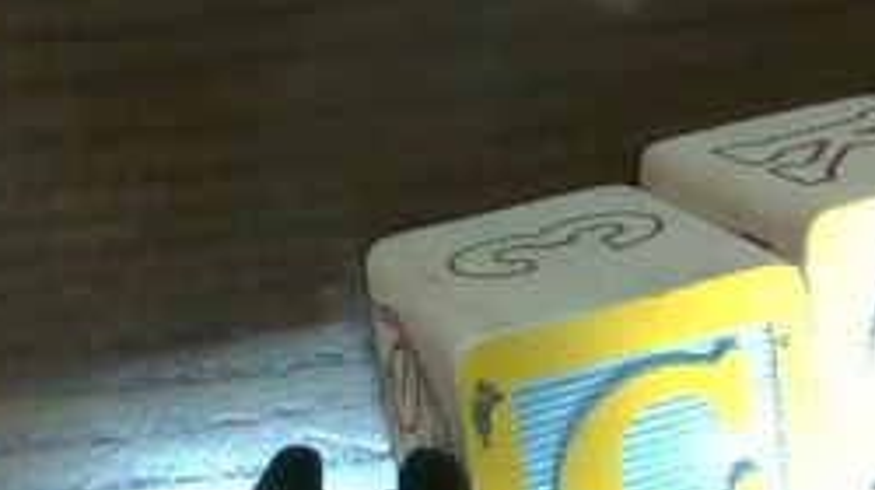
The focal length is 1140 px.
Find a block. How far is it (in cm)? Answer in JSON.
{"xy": [589, 323], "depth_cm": 8.8}
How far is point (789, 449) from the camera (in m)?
0.092
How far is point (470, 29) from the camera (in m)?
0.114
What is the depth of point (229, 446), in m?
0.115
